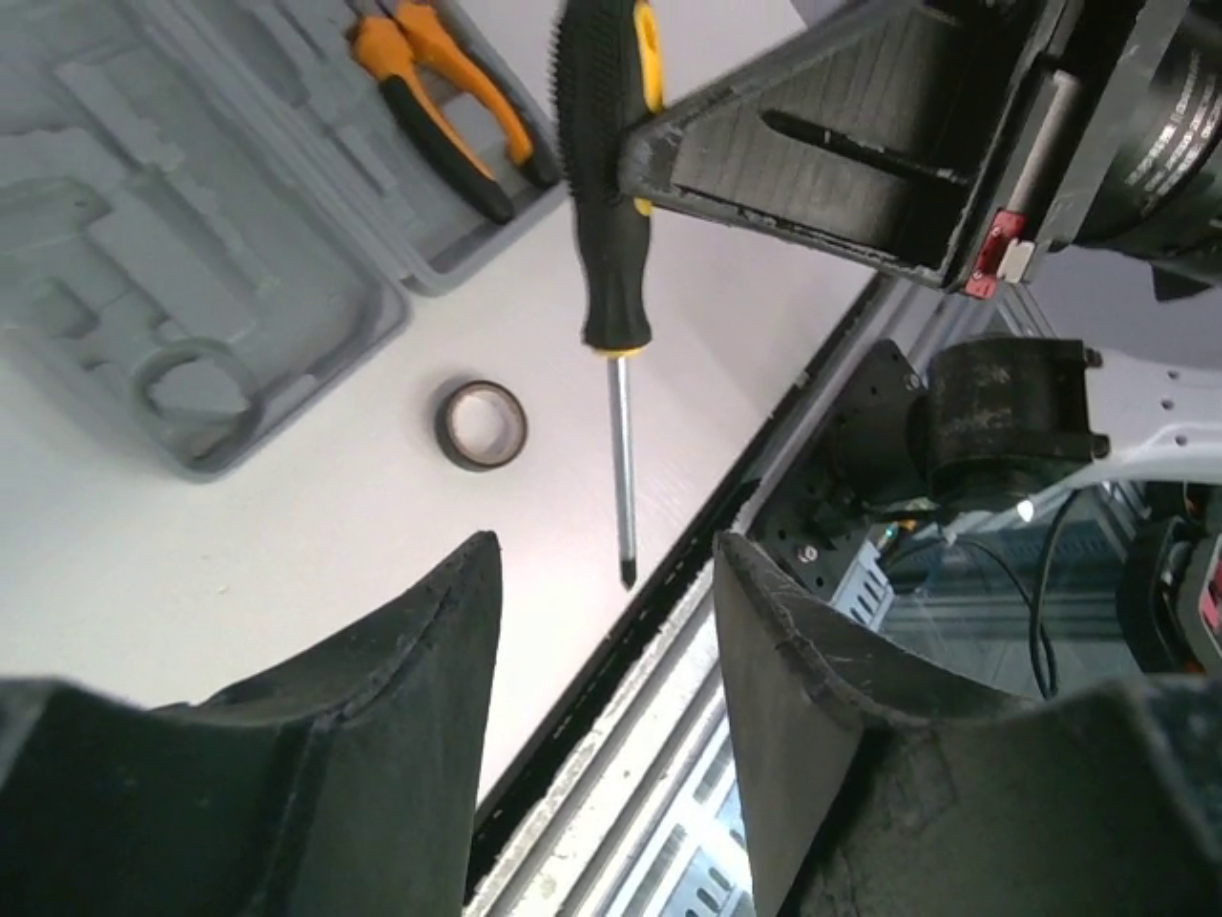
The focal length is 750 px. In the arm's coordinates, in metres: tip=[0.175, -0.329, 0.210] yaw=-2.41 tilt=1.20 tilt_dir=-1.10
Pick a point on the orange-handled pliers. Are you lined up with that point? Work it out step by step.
Orange-handled pliers: at (405, 39)
Spot straight below the gripper: (356, 602)
Gap right in the picture ≈ -0.003 m
Gap up in the picture ≈ 0.262 m
Picture right, in the arm's axes = (cos(yaw), sin(yaw)) = (cos(-2.41), sin(-2.41)) = (-0.744, -0.668)
Picture up, in the arm's axes = (-sin(yaw), cos(yaw)) = (0.668, -0.744)
Move = gap right × picture right + gap up × picture up = -0.003 × (-0.744, -0.668) + 0.262 × (0.668, -0.744) = (0.177, -0.193) m
Goal = tip + move = (0.175, -0.329) + (0.177, -0.193) = (0.352, -0.522) m
Length of the move = √(0.177² + (-0.193)²) = 0.262 m
Lined up (within 0.02 m)? 0.262 ≥ 0.02, so no
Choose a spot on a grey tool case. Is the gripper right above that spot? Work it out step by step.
Grey tool case: at (222, 211)
Spot straight below the gripper: (356, 602)
Gap right in the picture ≈ -0.069 m
Gap up in the picture ≈ 0.156 m
Picture right, in the arm's axes = (cos(yaw), sin(yaw)) = (cos(-2.41), sin(-2.41)) = (-0.744, -0.668)
Picture up, in the arm's axes = (-sin(yaw), cos(yaw)) = (0.668, -0.744)
Move = gap right × picture right + gap up × picture up = -0.069 × (-0.744, -0.668) + 0.156 × (0.668, -0.744) = (0.156, -0.070) m
Goal = tip + move = (0.175, -0.329) + (0.156, -0.070) = (0.331, -0.399) m
Length of the move = √(0.156² + (-0.070)²) = 0.171 m
Lined up (within 0.02 m)? 0.171 ≥ 0.02, so no
